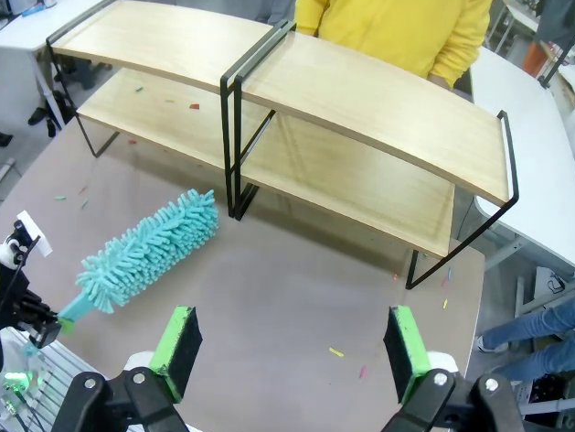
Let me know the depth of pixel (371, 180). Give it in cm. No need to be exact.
59

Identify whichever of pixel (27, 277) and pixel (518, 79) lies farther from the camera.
pixel (518, 79)

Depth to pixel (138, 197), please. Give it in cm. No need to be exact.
70

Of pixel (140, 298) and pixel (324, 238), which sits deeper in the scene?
pixel (324, 238)

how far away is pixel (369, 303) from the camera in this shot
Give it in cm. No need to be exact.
64

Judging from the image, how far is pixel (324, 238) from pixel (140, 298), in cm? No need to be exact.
40

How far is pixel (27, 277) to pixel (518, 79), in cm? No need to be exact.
208

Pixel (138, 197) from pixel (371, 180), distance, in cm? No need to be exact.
50

